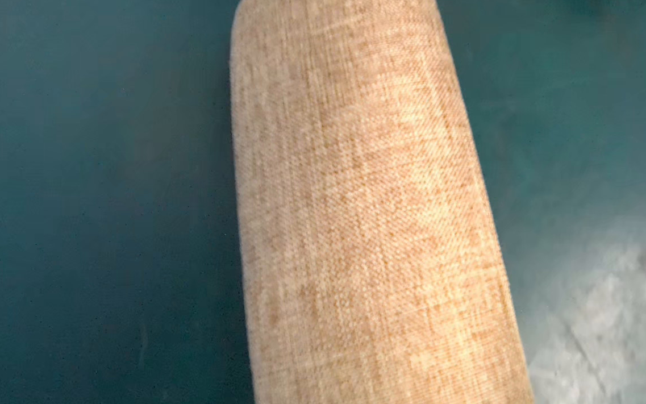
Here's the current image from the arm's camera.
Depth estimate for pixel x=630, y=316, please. Approximately 100 mm.
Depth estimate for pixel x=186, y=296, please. Approximately 132 mm.
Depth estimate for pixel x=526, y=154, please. Approximately 113 mm.
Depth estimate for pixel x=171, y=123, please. Approximately 142 mm.
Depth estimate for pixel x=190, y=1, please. Approximately 147 mm.
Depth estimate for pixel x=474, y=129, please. Approximately 118 mm.
